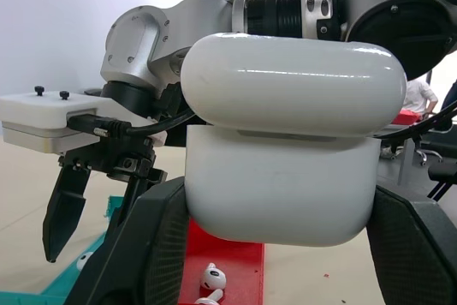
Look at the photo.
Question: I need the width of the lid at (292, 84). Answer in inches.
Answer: 0.9 in

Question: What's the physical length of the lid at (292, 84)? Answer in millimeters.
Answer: 50 mm

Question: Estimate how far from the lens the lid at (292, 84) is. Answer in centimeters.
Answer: 7.2 cm

